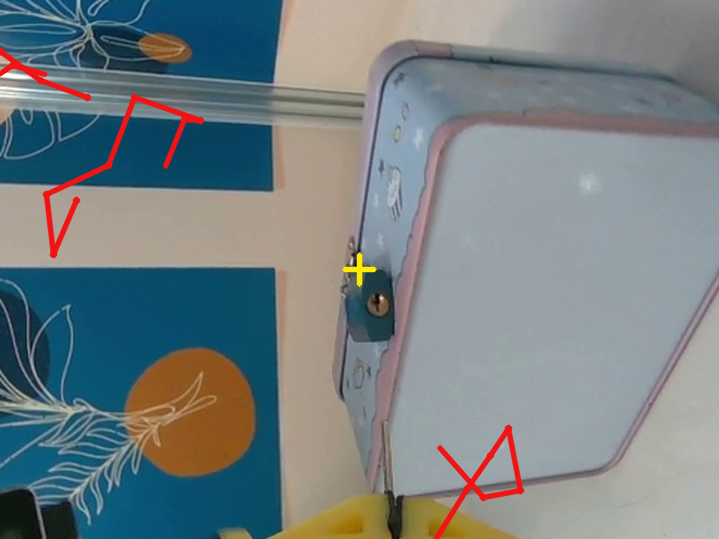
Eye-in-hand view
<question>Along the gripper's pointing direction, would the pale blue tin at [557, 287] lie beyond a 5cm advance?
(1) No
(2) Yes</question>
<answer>(2)</answer>
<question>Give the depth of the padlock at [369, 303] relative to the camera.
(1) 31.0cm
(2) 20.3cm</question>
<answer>(2)</answer>
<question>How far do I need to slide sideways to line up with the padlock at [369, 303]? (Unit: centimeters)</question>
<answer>Left 1.0cm</answer>
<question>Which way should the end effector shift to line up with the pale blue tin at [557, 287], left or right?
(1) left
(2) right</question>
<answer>(2)</answer>
